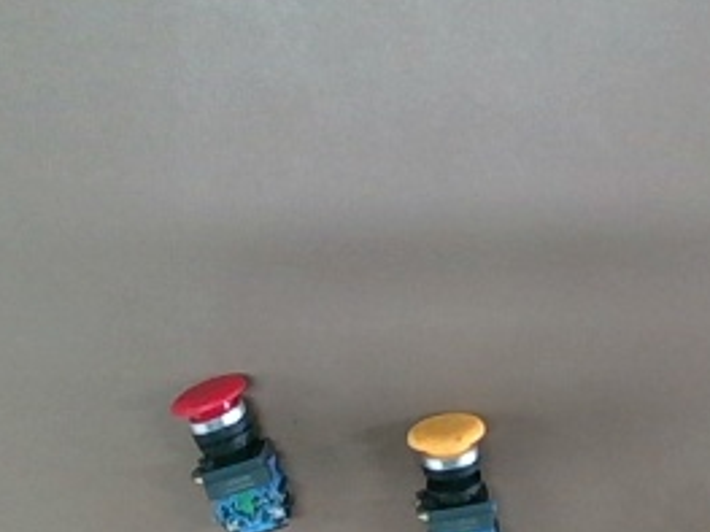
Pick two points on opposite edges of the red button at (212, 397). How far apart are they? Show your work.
Actual span ≈ 3.7 cm
Edge pixels: (176, 416), (246, 380)
Span in the image = √((246 − 176)² + (416 − 380)²) = 79 px
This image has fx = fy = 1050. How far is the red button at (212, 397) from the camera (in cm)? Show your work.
Distance = focal length × actual span ÷ span in the image = 1050 × 3.7 ÷ 79 = 49.2 cm
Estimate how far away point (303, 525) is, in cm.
55.1
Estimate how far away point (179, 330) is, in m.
0.527
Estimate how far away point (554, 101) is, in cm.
50.7
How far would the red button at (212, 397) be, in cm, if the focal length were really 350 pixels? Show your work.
Distance = focal length × actual span ÷ span in the image = 350 × 3.7 ÷ 79 = 16.4 cm
